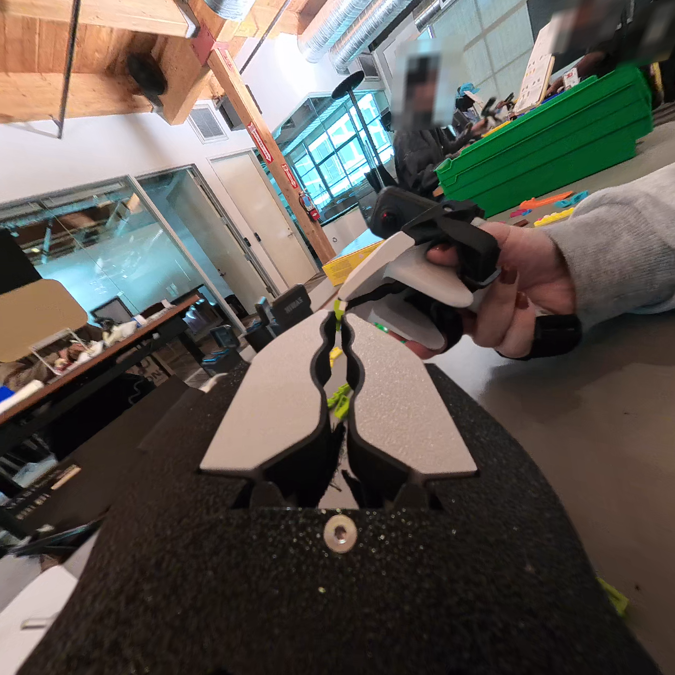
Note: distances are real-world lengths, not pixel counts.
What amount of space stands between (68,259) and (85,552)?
3.877m

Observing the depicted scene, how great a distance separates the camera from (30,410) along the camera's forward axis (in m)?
1.186

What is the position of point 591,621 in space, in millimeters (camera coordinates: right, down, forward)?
(39, 43, 43)

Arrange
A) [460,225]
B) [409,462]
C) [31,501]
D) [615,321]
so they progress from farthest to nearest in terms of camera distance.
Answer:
1. [31,501]
2. [615,321]
3. [460,225]
4. [409,462]

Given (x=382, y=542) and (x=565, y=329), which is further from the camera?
(x=565, y=329)

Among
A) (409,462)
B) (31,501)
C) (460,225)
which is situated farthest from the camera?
(31,501)

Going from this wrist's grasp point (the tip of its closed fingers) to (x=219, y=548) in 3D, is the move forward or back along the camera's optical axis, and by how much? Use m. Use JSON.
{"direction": "back", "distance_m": 0.096}

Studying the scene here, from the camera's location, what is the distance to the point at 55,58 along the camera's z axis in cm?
284.7

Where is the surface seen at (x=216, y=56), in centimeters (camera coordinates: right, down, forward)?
(-130.4, -303.4, 305.7)

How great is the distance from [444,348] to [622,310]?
113 millimetres

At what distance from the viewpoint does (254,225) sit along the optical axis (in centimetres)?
474.9

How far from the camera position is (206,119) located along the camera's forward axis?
4279 millimetres

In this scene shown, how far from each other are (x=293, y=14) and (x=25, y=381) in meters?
5.443

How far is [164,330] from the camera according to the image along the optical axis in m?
1.543

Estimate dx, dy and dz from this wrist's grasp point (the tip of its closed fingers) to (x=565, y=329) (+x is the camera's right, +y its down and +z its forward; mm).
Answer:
(136, 5, 26)

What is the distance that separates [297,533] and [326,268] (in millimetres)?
705

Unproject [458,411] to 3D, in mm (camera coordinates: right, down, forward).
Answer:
(33, 20, 78)

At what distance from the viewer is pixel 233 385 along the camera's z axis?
0.280 feet

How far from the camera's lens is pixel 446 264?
0.537 ft

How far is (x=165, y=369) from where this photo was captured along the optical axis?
8.160 feet

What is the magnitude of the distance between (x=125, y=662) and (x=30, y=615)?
37.5 centimetres

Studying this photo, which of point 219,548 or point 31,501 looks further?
point 31,501

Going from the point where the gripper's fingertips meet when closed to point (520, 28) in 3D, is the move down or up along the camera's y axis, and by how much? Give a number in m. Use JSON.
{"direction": "up", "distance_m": 4.932}

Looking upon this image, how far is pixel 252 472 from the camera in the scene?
6.2 cm

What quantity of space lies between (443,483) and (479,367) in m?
0.198

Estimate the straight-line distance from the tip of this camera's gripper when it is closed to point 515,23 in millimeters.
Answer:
7245

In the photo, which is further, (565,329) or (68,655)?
(565,329)
